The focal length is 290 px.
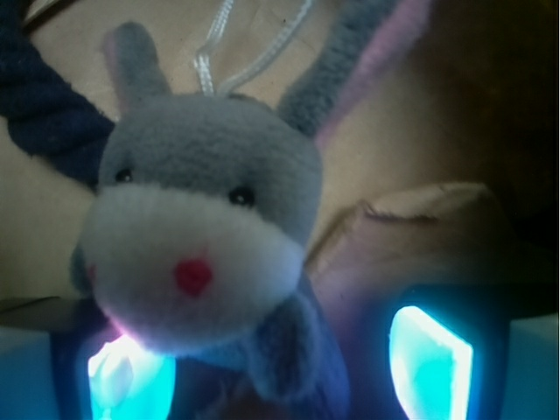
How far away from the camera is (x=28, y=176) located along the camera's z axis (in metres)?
0.071

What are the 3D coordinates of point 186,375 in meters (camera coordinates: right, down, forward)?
(-0.022, 0.044, 0.077)

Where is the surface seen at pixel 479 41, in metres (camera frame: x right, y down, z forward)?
(0.058, -0.047, 0.071)

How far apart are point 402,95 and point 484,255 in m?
0.053

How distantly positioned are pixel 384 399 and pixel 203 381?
52mm

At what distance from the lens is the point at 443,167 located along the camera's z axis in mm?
83

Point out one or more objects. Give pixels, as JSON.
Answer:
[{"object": "gray animal", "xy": [203, 255]}]

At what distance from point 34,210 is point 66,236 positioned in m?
0.011

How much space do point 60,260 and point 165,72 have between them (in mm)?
57

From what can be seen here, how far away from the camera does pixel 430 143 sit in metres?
0.083

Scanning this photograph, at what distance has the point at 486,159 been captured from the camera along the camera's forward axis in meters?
0.081

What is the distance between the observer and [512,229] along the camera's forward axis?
0.265 ft

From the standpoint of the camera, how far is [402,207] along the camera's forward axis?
76 millimetres

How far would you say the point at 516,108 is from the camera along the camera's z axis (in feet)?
0.242

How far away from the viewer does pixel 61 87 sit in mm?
63
